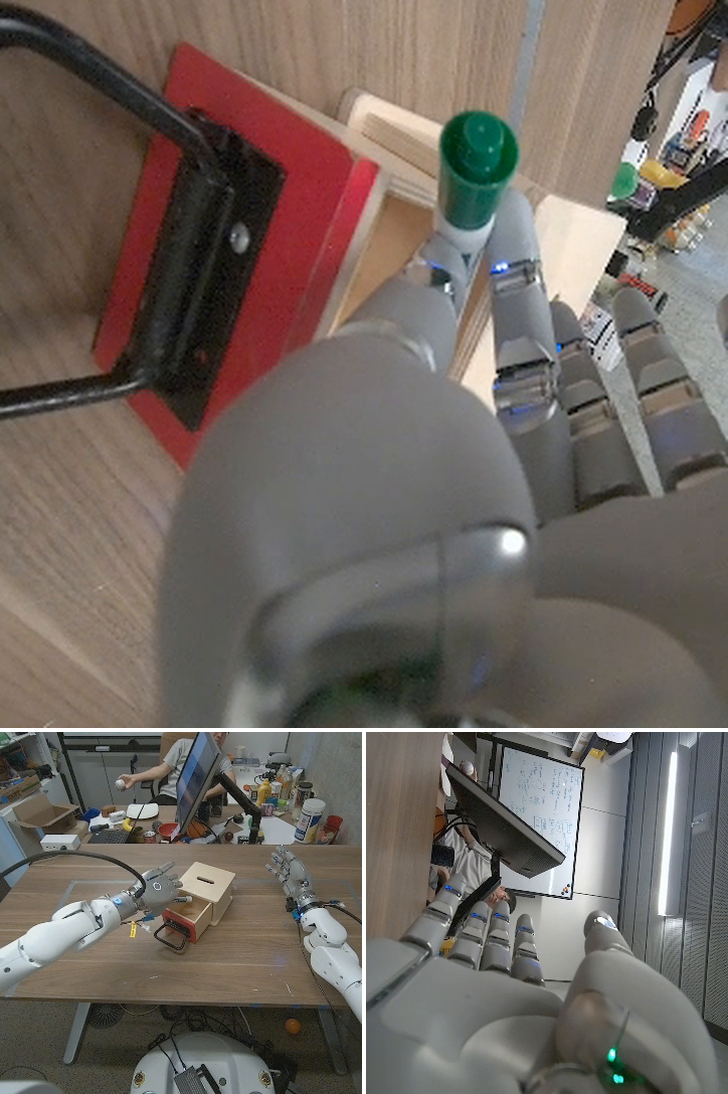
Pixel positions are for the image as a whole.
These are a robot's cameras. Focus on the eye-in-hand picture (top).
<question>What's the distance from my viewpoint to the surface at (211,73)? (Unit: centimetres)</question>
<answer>About 17.9 centimetres.</answer>
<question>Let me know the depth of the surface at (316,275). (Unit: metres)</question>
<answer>About 0.153 metres.</answer>
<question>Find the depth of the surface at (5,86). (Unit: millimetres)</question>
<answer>About 170 millimetres.</answer>
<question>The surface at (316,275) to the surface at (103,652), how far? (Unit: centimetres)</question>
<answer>About 28.9 centimetres.</answer>
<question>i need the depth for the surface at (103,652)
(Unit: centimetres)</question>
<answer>About 34.2 centimetres.</answer>
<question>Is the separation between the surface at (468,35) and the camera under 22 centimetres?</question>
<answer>No.</answer>
